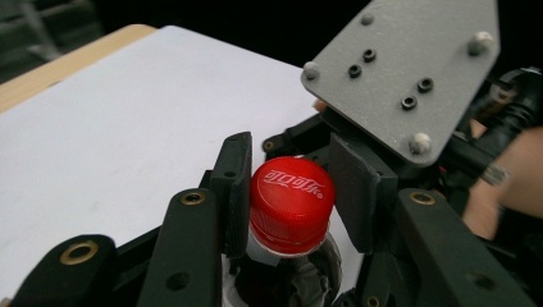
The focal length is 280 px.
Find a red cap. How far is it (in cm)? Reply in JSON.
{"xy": [292, 192], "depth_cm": 9.3}
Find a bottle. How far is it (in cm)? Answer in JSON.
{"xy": [283, 214], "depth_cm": 8.8}
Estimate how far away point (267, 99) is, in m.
0.451
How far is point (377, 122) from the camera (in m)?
0.111
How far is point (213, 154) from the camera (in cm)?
36.5
